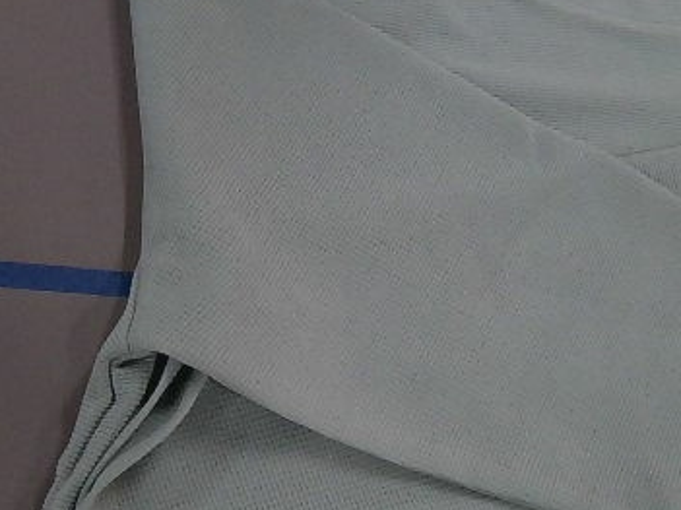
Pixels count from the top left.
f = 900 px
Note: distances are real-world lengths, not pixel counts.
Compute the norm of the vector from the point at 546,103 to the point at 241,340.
about 18.4cm
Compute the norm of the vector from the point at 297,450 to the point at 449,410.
about 6.0cm
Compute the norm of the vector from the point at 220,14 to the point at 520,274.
about 16.5cm
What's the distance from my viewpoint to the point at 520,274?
about 37.0cm
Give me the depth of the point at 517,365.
about 35.4cm
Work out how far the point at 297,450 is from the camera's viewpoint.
about 32.3cm
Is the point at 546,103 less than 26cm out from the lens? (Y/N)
N
